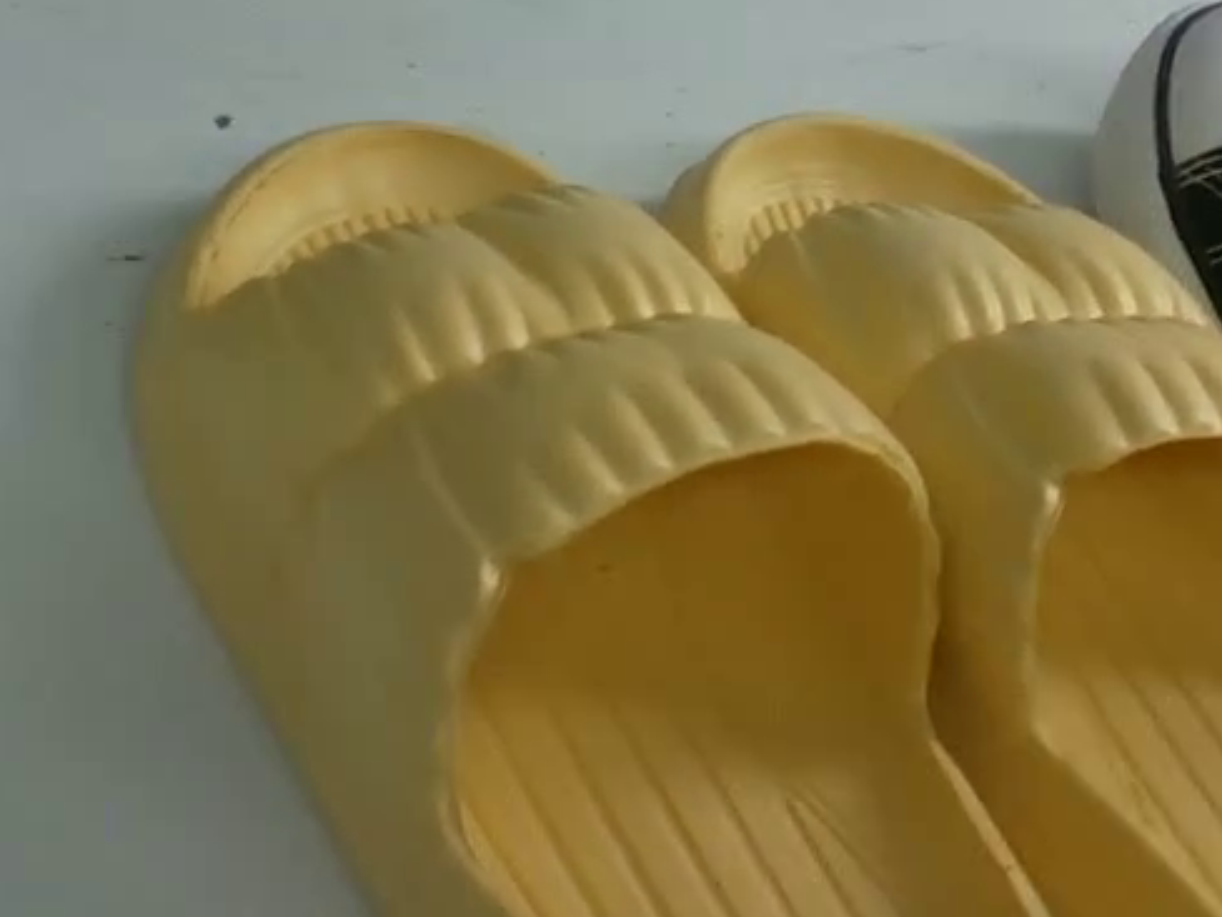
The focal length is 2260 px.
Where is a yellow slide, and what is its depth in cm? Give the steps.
Location: (549, 527)
Edge pixels: (349, 856), (931, 526)
Size in pixels = sqrt((931 - 349)^2 + (856 - 526)^2) = 669 px
Actual size: about 10.4 cm
Depth = focal length * actual size / size in pixels = 2260 * 10.4 / 669 = 35.1 cm
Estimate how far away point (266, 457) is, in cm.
35.6
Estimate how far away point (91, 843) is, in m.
0.336
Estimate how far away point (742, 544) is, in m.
0.390
